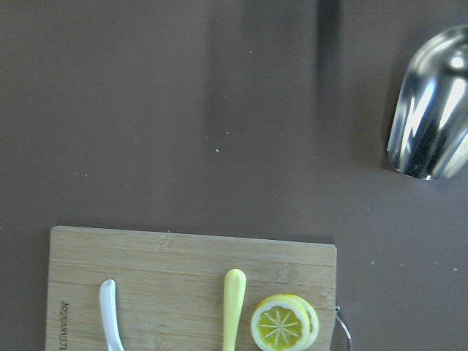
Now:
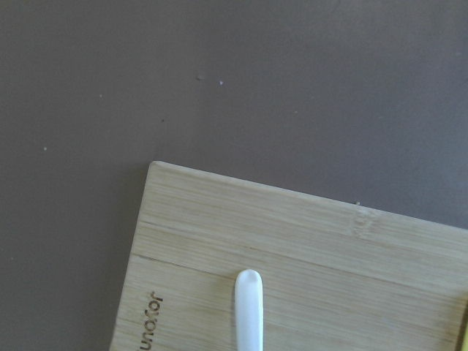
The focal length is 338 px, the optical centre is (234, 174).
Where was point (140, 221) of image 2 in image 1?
[50, 261]
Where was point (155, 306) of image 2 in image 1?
[65, 308]
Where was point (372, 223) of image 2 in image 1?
[168, 242]
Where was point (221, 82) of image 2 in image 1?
[86, 175]
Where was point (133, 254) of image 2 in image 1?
[49, 280]
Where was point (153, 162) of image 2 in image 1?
[52, 227]
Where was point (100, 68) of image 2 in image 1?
[23, 178]
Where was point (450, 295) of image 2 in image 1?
[216, 276]
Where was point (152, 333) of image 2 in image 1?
[65, 324]
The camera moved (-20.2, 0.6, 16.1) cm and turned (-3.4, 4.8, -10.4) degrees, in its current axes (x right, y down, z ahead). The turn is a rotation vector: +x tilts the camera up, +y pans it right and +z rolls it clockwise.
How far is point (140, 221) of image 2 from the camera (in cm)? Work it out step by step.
Match in image 1: (50, 261)
Lens distortion: small
With the camera's turn undone = (50, 261) rotated by (3.4, -4.8, 10.4) degrees = (2, 206)
Disparity in x = 2 - 140 = -138 px
Pixels from centre = 2 - 234 = -232 px
Depth = (focal length * move right - pixels from centre * move ahead) / disparity = (338 * (-20.2) - (-232) * 16.1) / (-138) = (-6827.6 - (-3735.2)) / (-138) = -3092.4 / (-138) = 22.4 cm
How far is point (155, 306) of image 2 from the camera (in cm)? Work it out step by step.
Match in image 1: (65, 308)
Lens distortion: small
With the camera's turn undone = (65, 308) rotated by (3.4, -4.8, 10.4) degrees = (11, 255)
Disparity in x = 11 - 155 = -144 px
Pixels from centre = 11 - 234 = -223 px
Depth = (focal length * move right - pixels from centre * move ahead) / disparity = (338 * (-20.2) - (-223) * 16.1) / (-144) = (-6827.6 - (-3590.3)) / (-144) = -3237.3 / (-144) = 22.5 cm
